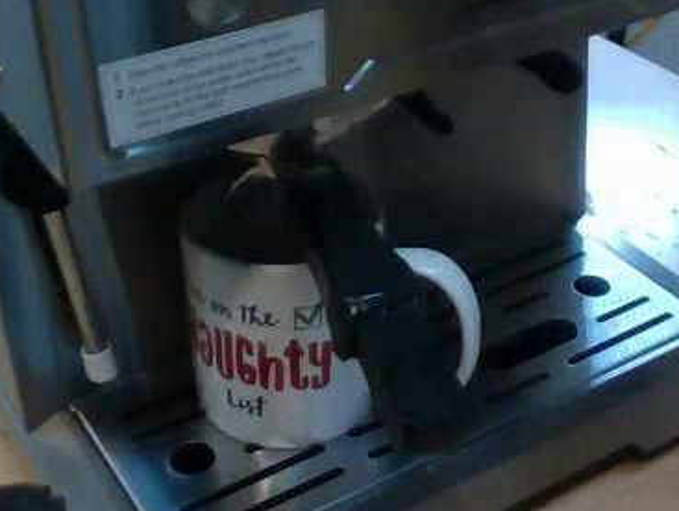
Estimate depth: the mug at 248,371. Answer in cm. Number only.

43.9

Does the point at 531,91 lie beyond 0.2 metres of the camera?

yep

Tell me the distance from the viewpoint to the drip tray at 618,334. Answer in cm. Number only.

52.3

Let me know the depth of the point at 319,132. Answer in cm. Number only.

38.1

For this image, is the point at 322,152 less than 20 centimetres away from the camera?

nope

